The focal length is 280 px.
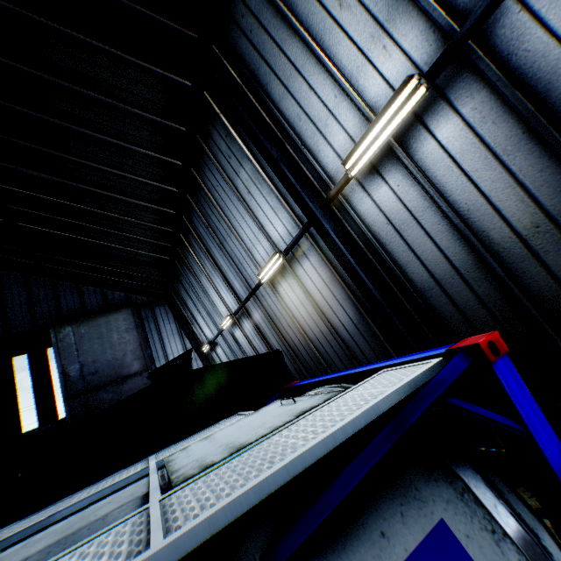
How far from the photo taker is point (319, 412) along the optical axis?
179 centimetres

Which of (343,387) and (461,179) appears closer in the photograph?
(343,387)

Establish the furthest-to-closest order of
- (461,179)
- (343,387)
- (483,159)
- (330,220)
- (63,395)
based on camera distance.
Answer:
(63,395)
(330,220)
(461,179)
(483,159)
(343,387)

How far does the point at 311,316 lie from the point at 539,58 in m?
6.71

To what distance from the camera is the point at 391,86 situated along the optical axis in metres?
4.36

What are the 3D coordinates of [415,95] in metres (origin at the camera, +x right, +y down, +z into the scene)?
(1.82, -2.49, 3.79)

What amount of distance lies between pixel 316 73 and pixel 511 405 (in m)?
5.83

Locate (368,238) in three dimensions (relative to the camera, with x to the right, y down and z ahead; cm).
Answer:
(183, -87, 583)

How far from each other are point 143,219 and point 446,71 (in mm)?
12667

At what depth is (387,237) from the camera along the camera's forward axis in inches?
216

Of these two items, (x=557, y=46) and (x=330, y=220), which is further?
(x=330, y=220)

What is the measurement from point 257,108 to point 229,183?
2599 millimetres

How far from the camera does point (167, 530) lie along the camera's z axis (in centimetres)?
100

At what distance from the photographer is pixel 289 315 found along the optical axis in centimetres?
924

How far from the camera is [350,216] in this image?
19.5 feet

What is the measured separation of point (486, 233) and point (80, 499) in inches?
224

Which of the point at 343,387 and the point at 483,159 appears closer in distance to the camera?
the point at 343,387

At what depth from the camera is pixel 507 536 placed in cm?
135

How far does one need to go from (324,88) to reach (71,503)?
658cm

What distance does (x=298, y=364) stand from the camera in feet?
33.5

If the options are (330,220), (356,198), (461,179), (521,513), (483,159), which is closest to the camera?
(521,513)

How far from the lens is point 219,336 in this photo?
16.0 metres

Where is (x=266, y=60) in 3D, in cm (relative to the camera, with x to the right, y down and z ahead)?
(-28, -460, 586)
